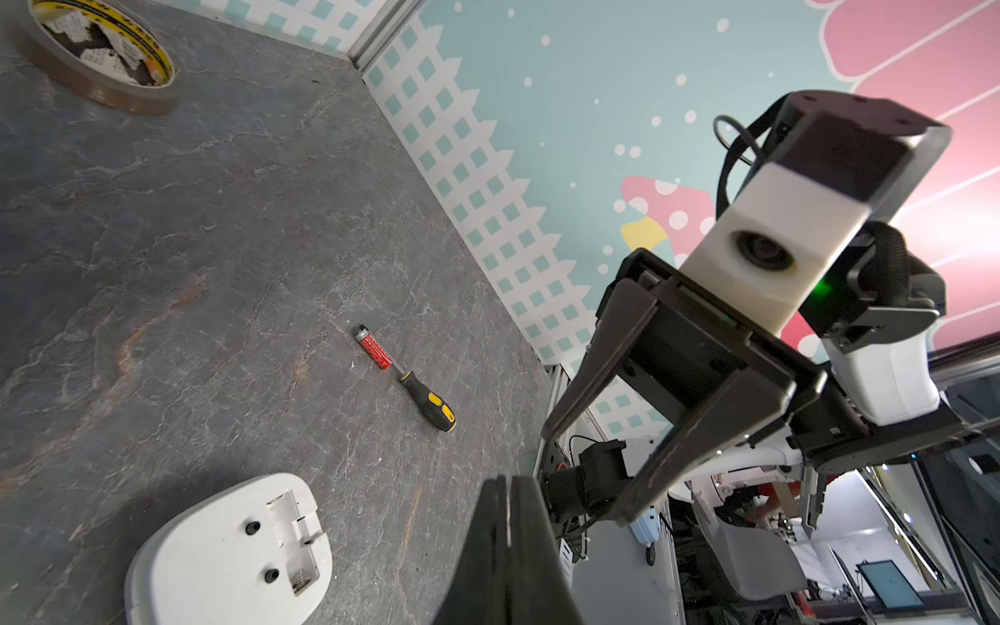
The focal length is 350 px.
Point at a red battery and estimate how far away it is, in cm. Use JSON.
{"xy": [366, 339], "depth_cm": 38.5}
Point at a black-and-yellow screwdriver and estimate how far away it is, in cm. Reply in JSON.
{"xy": [435, 411], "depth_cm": 41.2}
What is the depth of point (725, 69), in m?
0.549
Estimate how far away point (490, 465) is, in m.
0.482
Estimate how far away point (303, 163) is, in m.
0.434
